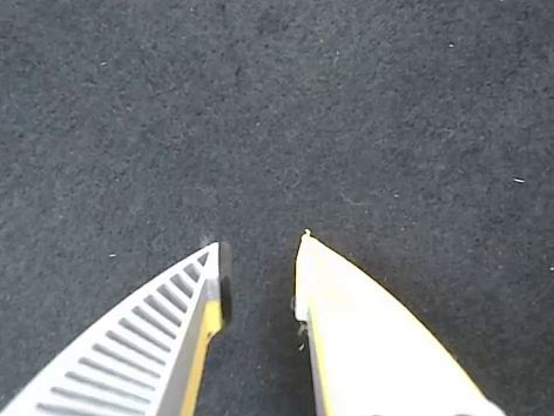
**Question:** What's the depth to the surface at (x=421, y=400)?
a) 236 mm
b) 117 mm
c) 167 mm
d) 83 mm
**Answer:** d)

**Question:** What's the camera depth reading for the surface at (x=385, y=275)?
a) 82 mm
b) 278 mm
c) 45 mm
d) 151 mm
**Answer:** d)

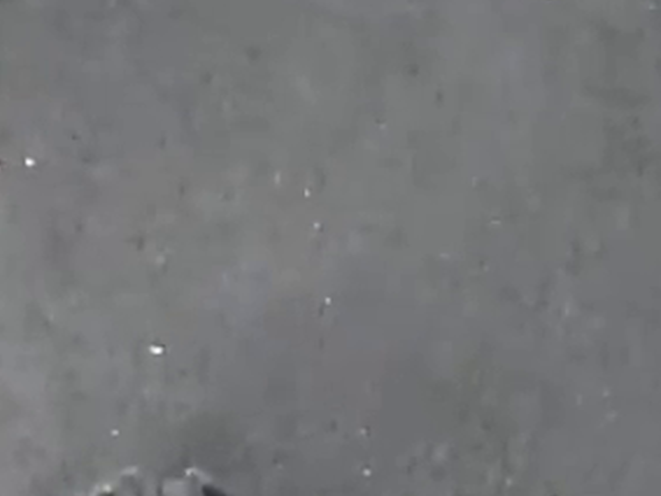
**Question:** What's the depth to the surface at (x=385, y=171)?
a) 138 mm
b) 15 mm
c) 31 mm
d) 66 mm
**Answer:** a)

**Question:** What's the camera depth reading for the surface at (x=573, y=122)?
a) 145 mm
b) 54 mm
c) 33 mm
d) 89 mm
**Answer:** a)

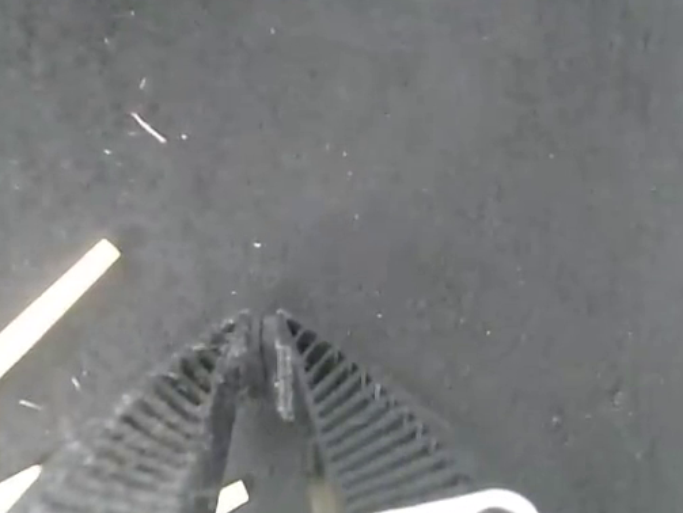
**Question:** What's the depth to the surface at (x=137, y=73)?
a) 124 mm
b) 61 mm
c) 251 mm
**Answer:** a)

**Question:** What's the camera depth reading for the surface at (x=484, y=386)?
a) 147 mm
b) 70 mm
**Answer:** a)

